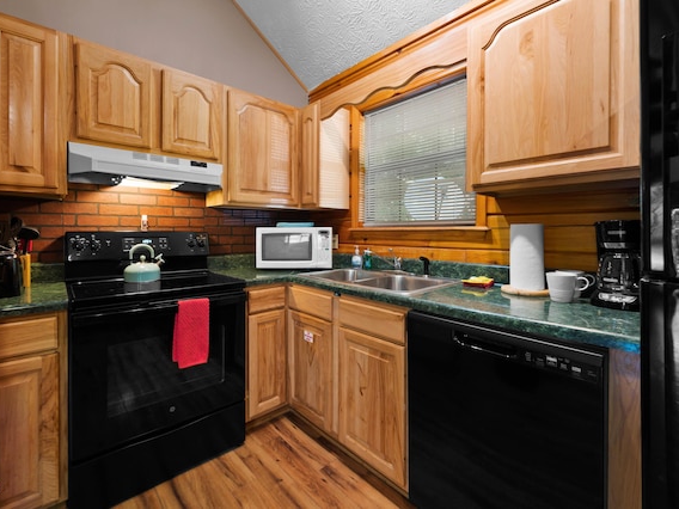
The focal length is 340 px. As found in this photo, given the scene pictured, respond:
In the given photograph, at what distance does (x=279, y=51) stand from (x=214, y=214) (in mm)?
1477

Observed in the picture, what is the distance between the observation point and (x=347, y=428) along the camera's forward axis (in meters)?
1.77

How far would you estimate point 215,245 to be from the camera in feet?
8.33

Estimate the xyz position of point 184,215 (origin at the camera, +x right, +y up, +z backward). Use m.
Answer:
(-1.12, 0.28, -2.37)

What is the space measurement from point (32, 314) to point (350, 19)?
2458 millimetres

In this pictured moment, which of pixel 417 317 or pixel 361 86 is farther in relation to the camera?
pixel 361 86

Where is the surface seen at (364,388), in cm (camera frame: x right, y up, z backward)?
(12, -67, -167)

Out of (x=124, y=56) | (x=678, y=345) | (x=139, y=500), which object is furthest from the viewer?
(x=124, y=56)

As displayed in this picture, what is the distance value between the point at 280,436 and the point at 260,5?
3.02 m

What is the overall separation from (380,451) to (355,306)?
686 mm

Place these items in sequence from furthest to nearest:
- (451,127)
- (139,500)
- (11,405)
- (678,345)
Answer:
(451,127) → (139,500) → (11,405) → (678,345)

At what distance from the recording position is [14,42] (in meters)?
1.50

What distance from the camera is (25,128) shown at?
5.04 feet

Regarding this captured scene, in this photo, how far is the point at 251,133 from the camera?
2.33 m

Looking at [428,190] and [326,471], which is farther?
[428,190]

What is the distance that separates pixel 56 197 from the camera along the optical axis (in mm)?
1751

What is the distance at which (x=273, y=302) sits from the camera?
83.2 inches

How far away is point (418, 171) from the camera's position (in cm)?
236

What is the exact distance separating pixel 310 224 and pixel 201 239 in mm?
796

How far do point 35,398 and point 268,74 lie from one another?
8.58 feet

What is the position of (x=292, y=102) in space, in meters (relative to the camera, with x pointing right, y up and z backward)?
(-0.42, 1.34, -2.93)

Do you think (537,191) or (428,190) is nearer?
(537,191)

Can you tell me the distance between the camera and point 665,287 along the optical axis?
68 centimetres
